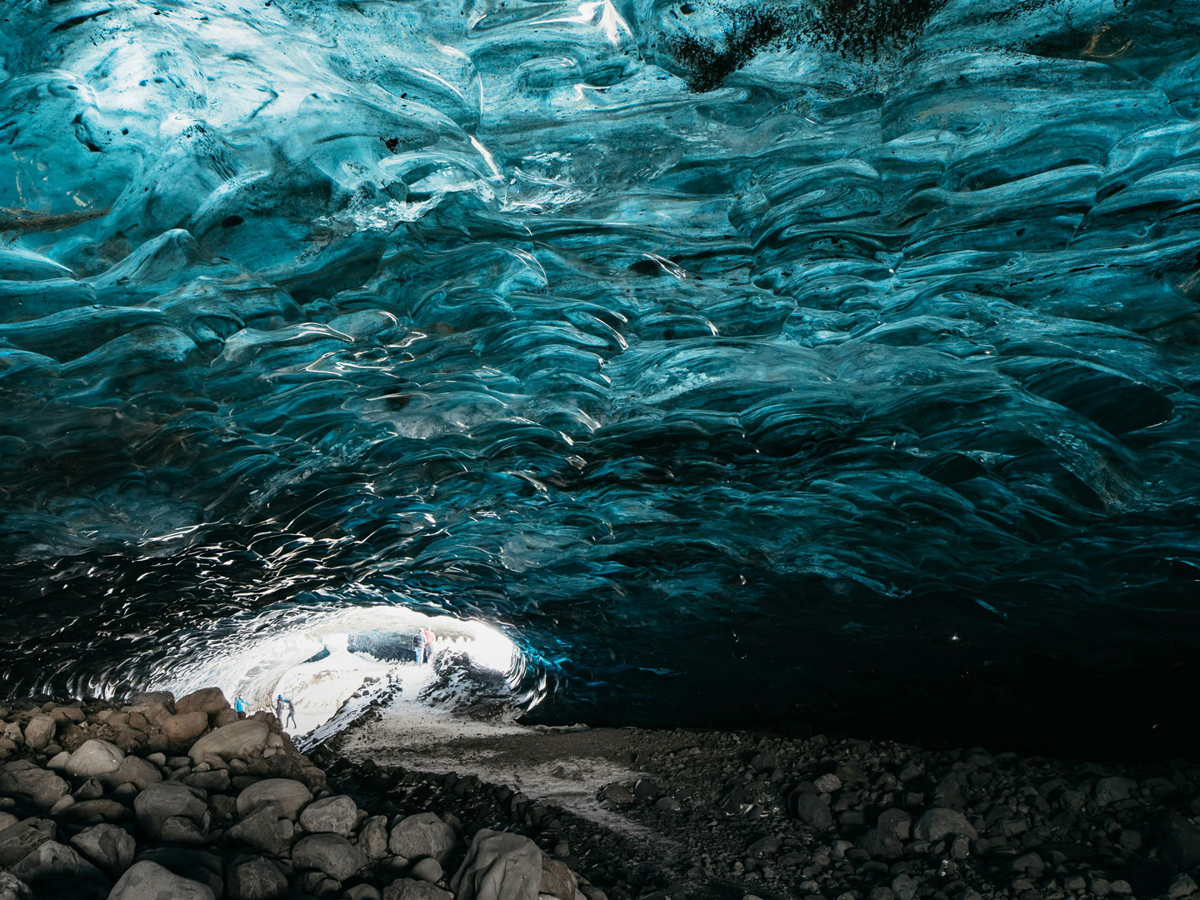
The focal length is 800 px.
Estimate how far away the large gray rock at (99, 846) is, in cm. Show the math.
Edge pixels: (84, 830), (129, 866)
Actual size ≈ 30.2 cm
Apparent size = √((129 - 84)² + (866 - 830)²) = 58 px
Depth = focal length × actual size / apparent size = 800 × 30.2 / 58 = 416.6 cm
